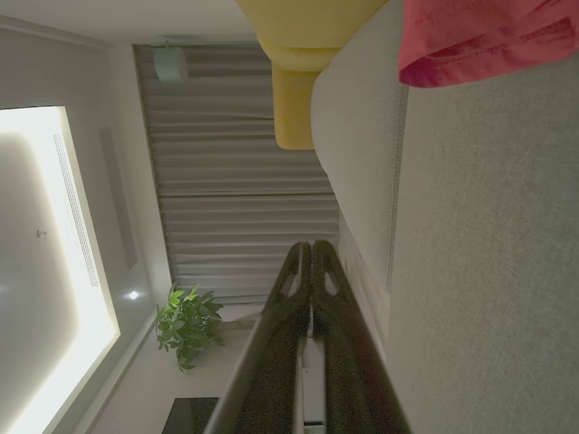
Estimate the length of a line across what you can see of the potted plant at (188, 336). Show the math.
Physical size ≈ 72.7 cm
Edge pixels: (187, 294), (190, 368)
Size in the image = √((190 - 187)² + (368 - 294)²) = 74 px
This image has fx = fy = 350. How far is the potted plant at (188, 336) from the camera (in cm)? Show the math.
Depth = focal length × physical size / size in the image = 350 × 72.7 / 74 = 343.9 cm
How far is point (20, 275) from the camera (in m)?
2.50
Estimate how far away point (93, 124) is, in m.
3.15
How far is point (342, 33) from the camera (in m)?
1.02
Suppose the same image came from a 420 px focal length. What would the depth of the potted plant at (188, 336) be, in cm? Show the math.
Depth = focal length × physical size / size in the image = 420 × 72.7 / 74 = 412.6 cm
